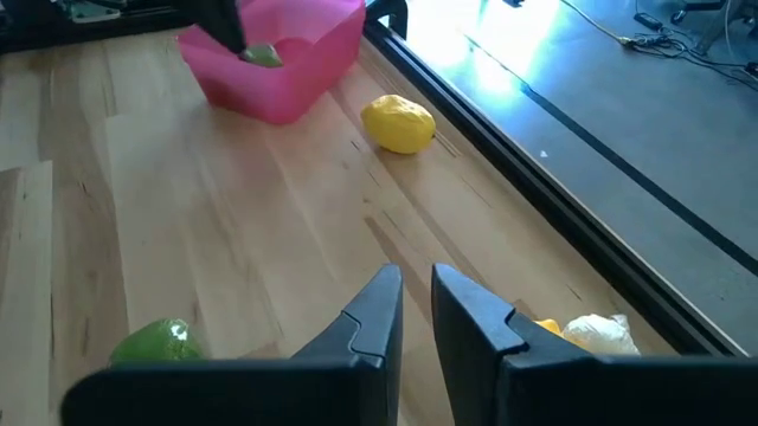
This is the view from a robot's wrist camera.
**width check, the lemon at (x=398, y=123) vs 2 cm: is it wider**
yes

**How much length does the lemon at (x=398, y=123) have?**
6.8 cm

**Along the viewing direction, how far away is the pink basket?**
49.2 cm

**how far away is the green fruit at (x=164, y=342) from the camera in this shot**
20.2 cm

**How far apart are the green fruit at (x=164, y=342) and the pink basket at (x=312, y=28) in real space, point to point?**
42.2 cm

